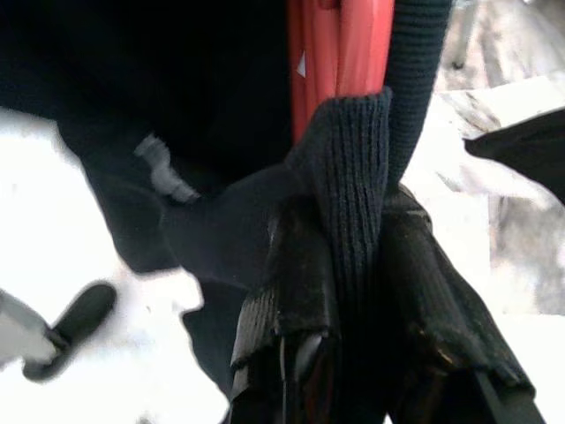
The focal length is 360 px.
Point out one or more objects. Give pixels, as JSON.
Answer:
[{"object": "red plastic hanger", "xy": [341, 53]}]

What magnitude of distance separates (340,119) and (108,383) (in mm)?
722

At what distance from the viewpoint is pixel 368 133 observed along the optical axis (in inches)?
2.46

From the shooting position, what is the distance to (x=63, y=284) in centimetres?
65.9

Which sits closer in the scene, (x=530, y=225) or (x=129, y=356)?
(x=129, y=356)

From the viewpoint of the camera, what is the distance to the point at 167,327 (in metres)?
0.685

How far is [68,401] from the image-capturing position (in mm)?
604

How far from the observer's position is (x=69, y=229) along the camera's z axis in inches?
27.34

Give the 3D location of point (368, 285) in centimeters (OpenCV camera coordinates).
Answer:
(1.6, 1.4, 6.5)

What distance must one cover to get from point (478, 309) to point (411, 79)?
0.044 m

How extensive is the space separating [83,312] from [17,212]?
0.784ft

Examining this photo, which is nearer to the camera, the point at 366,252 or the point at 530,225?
the point at 366,252

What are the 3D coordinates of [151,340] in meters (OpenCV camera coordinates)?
(-0.244, 0.246, 0.662)

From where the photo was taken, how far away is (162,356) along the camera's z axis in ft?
2.156

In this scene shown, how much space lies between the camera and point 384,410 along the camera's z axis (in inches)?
2.49

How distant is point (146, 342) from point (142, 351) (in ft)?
0.052

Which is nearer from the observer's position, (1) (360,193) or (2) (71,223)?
(1) (360,193)

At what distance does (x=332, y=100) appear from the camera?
0.064 m
